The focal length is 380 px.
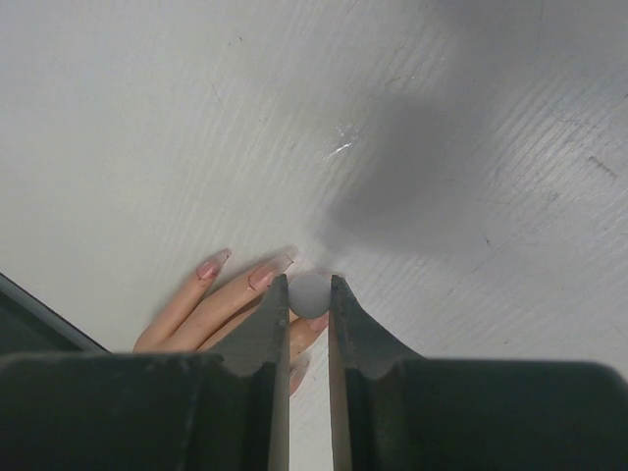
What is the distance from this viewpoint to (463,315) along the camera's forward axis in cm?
16.3

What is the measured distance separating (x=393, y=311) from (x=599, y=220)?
3.35 inches

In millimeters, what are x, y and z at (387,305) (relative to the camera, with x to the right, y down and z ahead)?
(33, 30, 174)

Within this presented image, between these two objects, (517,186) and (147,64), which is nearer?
(517,186)

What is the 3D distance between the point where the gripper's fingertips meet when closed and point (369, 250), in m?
0.031

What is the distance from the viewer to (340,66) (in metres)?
0.135

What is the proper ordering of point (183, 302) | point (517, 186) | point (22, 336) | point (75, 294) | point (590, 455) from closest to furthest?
point (590, 455), point (517, 186), point (183, 302), point (75, 294), point (22, 336)

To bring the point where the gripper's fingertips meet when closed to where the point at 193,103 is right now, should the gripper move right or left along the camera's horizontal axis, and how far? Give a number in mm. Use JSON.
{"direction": "left", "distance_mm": 50}

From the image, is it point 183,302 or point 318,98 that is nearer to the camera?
point 318,98

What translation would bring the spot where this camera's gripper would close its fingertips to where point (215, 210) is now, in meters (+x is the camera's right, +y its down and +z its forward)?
(-0.046, -0.032, 0.033)

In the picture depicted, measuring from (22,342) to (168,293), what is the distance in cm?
17.7

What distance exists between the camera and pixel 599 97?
115 mm

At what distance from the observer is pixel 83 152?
194 mm

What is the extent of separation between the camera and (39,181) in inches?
8.47

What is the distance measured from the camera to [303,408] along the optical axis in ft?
0.743

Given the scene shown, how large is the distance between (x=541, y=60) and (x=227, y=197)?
5.12 inches

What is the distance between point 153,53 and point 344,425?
0.159 metres

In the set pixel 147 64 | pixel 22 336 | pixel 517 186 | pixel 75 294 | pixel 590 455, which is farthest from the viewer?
pixel 22 336

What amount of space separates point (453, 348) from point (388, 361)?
0.113 m

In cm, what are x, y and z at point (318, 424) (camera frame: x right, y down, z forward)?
(0.2, 11.1, 22.9)

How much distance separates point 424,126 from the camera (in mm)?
135

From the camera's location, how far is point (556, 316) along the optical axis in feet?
0.490

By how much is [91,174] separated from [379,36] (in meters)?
0.159

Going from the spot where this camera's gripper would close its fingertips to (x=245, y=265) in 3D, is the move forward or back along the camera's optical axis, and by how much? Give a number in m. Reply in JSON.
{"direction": "forward", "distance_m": 0.041}

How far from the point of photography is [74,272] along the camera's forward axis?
0.242 m

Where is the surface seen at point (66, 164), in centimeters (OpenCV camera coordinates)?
(-13.3, -4.1, 20.2)

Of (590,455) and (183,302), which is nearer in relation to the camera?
(590,455)
